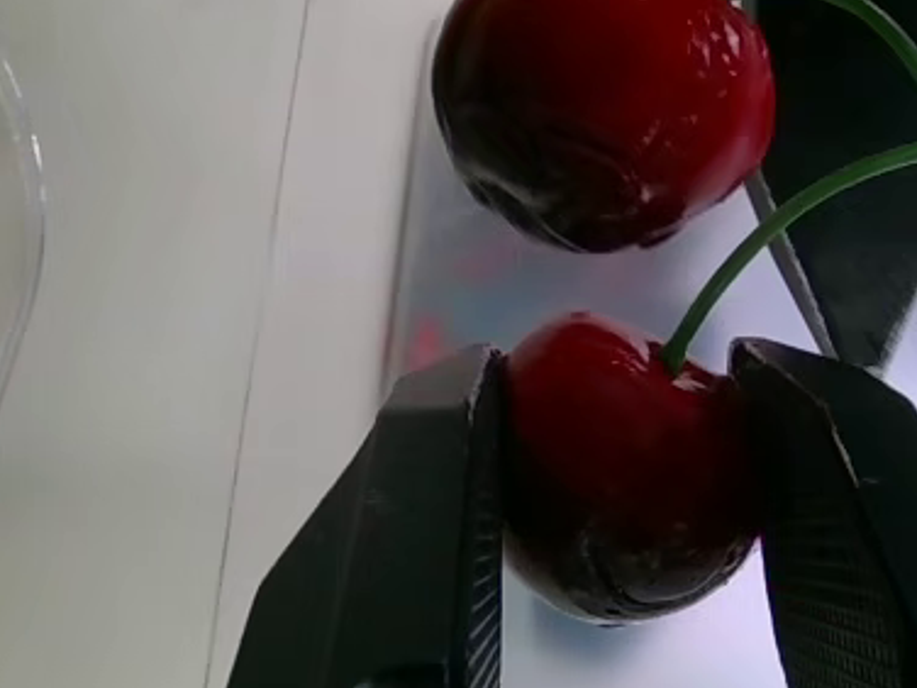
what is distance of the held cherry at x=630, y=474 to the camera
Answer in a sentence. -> The distance between the lens and the held cherry at x=630, y=474 is 8.7 centimetres.
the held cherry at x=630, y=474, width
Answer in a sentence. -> The breadth of the held cherry at x=630, y=474 is about 2.2 centimetres.
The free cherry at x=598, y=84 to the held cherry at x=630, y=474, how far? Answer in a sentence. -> Between the free cherry at x=598, y=84 and the held cherry at x=630, y=474, the distance is 3.6 centimetres.
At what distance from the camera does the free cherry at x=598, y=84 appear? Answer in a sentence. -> The z-distance from the camera to the free cherry at x=598, y=84 is 8.8 centimetres.
